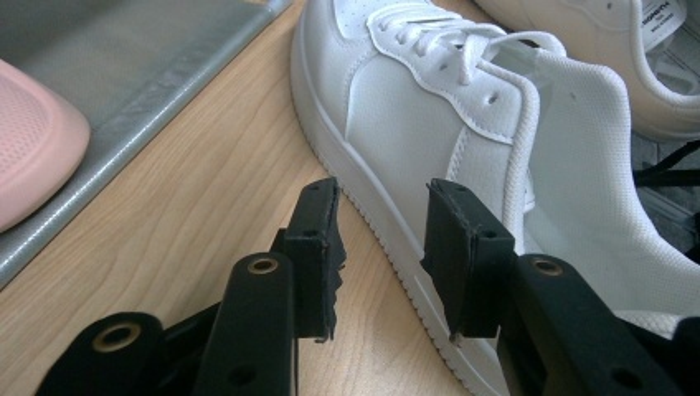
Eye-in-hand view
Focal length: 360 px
Query: What's the camera's distance to the surface at (x=27, y=221) in centimetres?
Result: 15.2 centimeters.
Query: Between the surface at (x=342, y=71) and the surface at (x=284, y=101), how far is it in centimetres?
Result: 6.2 centimeters.
Query: Checking: how far is the surface at (x=27, y=221) from the surface at (x=443, y=378) in centimetres?
Result: 19.8 centimeters.
